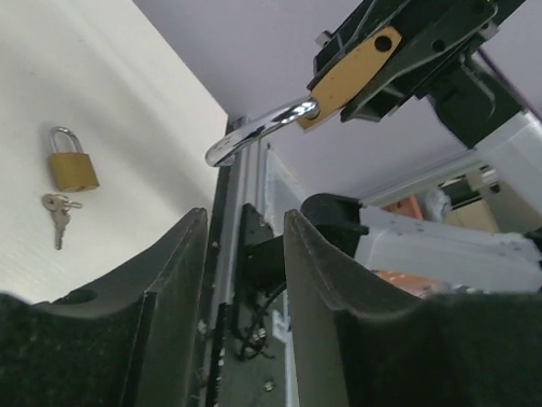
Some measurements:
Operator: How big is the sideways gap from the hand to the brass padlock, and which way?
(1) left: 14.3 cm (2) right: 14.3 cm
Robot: (1) left: 14.3 cm
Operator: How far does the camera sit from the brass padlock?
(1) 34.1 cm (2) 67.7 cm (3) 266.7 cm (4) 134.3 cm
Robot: (1) 34.1 cm
